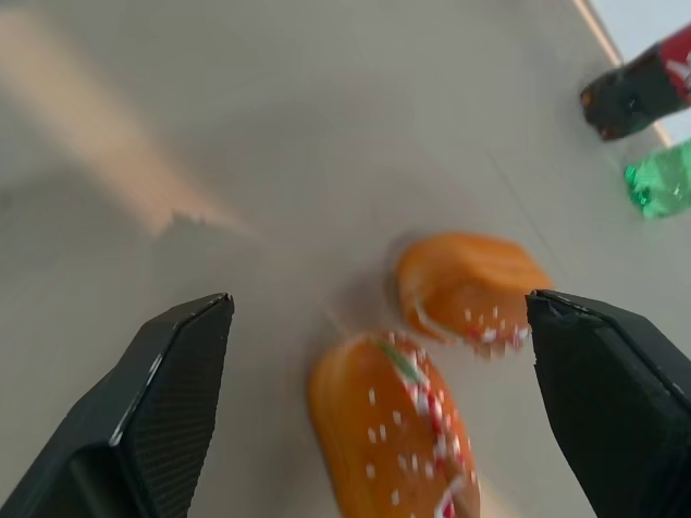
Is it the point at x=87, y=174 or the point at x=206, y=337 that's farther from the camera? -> The point at x=87, y=174.
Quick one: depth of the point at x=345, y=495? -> 11.7 cm.
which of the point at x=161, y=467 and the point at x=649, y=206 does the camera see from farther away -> The point at x=649, y=206.
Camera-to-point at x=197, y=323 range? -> 8.0 cm.
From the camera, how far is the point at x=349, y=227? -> 16.5 cm.
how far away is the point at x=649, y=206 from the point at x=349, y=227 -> 34.6 cm.
